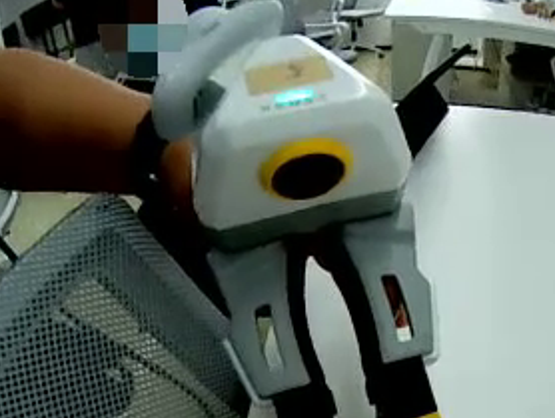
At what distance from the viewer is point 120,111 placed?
9.13 inches

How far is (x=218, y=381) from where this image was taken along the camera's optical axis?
0.929ft

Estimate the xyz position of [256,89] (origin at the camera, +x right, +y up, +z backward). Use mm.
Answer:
(-8, 35, -121)

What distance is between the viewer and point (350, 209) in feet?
0.506

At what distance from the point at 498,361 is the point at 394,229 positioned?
0.160 m

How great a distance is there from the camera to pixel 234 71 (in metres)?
0.131

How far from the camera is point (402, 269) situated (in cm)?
15.5

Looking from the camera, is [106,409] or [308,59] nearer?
[308,59]

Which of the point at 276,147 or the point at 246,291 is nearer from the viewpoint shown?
the point at 276,147

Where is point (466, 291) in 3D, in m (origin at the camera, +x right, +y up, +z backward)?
(0.148, -0.062, -0.303)

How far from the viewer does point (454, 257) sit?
1.112 feet

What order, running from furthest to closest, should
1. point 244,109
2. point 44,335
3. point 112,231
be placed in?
point 112,231 → point 44,335 → point 244,109

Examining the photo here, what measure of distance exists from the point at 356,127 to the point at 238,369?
0.095 metres

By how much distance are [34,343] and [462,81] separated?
3.622 m

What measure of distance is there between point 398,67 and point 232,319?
8.419 ft

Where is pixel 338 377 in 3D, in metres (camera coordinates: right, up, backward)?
(0.038, -0.111, -0.261)

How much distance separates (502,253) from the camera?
33.3 cm

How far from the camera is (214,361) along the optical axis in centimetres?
28.3

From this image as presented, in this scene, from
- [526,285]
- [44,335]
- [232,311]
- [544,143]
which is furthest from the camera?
[544,143]

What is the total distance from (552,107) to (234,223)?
253.0 cm

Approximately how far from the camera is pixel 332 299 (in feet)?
1.062

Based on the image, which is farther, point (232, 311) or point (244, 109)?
point (232, 311)

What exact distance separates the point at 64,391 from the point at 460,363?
25.2cm
